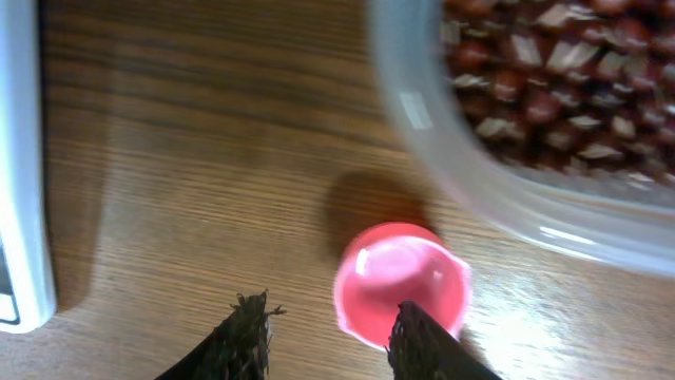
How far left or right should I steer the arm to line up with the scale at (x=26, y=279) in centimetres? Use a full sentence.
Lining my fingers up with the scale takes a sideways move of 13.1 cm left.
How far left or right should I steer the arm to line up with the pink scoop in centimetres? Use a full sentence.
Lining my fingers up with the pink scoop takes a sideways move of 2.6 cm right.
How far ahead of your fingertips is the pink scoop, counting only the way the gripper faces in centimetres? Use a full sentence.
Depth-wise, along the approach, the pink scoop lies in front of the fingers by 3.9 cm.
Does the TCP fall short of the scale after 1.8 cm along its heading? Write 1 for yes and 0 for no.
1
